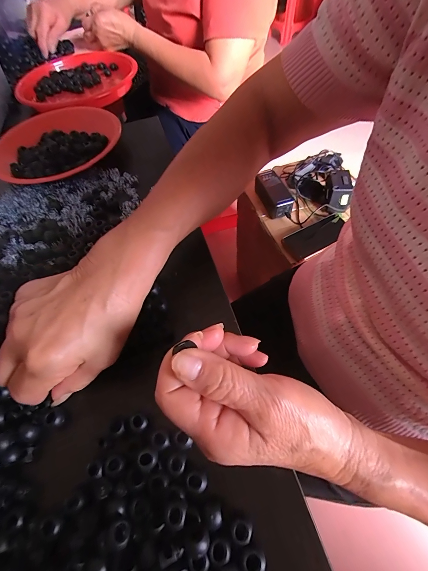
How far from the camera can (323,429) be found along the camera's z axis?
0.496 ft

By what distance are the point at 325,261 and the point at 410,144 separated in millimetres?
173

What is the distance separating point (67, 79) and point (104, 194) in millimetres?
404

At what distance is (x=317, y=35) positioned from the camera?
21.3 cm

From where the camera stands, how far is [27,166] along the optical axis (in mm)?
379

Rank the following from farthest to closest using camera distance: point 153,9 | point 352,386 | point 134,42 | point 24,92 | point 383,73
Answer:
point 153,9 > point 134,42 > point 24,92 > point 352,386 > point 383,73

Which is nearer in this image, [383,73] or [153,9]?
[383,73]

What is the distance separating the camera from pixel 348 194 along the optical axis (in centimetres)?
61.5

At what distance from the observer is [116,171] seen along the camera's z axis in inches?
14.59

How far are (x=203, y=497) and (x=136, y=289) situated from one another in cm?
15.0

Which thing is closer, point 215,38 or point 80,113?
point 80,113

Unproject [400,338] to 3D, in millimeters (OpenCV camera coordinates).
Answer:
(167, 47, 245)

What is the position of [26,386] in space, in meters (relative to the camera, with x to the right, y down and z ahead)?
(-0.120, 0.064, 0.171)

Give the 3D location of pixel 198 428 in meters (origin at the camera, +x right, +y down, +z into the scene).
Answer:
(-0.009, 0.078, 0.148)

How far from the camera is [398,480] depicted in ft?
0.504

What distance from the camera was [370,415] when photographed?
28.6 centimetres

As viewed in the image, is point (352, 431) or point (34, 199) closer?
point (352, 431)

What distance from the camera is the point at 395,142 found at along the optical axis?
21.2 centimetres

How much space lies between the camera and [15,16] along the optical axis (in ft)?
2.874

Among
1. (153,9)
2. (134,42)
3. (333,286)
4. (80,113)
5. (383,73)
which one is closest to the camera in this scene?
(383,73)

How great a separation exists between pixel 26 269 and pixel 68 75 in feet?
1.720

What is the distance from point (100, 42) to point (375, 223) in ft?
2.580
